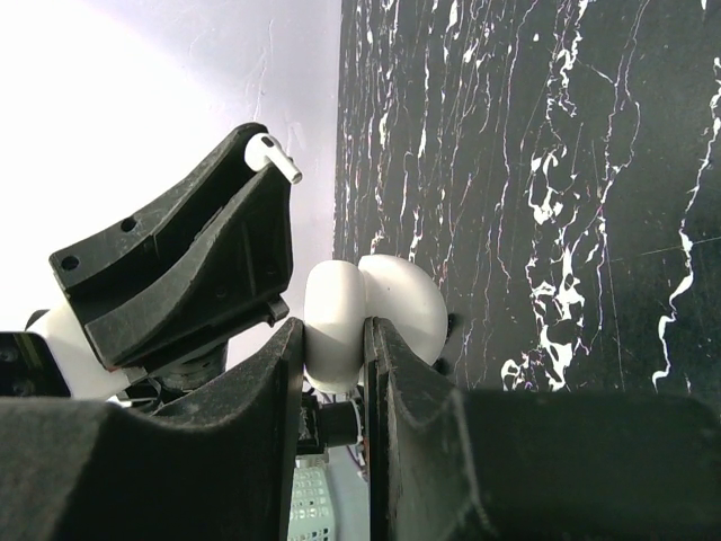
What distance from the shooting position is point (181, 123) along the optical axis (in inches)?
28.50

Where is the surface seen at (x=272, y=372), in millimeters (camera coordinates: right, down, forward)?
(-19, 21, 94)

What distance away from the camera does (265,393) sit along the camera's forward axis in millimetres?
83

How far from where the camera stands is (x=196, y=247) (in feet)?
0.66

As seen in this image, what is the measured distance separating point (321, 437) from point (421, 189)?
36.1 cm

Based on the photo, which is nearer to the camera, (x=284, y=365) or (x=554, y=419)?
(x=554, y=419)

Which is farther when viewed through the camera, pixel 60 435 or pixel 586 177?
pixel 586 177

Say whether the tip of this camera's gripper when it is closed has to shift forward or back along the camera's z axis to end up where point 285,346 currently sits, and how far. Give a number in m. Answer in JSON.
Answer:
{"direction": "back", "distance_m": 0.038}

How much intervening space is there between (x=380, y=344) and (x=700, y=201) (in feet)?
0.48

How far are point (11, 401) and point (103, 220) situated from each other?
823 millimetres

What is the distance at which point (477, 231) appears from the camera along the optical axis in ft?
1.09

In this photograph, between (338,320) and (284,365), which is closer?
(284,365)

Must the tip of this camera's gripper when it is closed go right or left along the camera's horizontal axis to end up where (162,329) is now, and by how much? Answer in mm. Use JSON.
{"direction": "left", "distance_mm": 85}

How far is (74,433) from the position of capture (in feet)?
0.11

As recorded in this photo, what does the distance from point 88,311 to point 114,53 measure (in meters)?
0.63

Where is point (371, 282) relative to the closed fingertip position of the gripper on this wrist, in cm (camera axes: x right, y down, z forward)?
(1.2, -1.4, 0.6)

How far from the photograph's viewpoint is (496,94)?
0.30 meters

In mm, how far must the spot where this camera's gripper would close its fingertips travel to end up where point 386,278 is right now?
24

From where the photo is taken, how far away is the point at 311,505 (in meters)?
0.89

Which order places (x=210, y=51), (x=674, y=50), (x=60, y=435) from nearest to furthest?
(x=60, y=435), (x=674, y=50), (x=210, y=51)

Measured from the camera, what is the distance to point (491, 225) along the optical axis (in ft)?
1.02

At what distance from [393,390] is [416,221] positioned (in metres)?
0.37

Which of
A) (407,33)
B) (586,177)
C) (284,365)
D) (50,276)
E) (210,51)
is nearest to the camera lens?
(284,365)

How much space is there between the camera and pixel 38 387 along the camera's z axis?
19.7cm

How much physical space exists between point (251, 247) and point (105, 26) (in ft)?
2.15

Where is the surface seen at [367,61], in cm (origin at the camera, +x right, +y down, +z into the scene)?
(0.9, -28.0, 58.0)

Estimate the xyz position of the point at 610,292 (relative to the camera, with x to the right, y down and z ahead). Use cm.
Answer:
(12.0, 0.9, 21.3)
